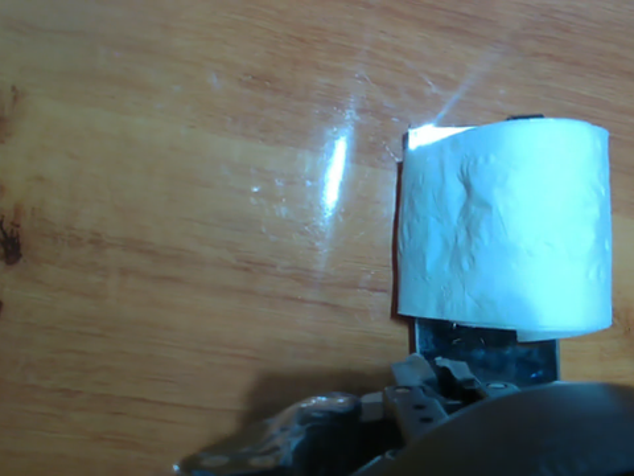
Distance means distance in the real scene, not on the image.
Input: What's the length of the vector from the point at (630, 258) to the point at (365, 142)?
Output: 20.2 centimetres
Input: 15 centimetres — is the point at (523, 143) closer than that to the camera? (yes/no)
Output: no
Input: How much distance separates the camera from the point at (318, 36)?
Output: 41.8 centimetres
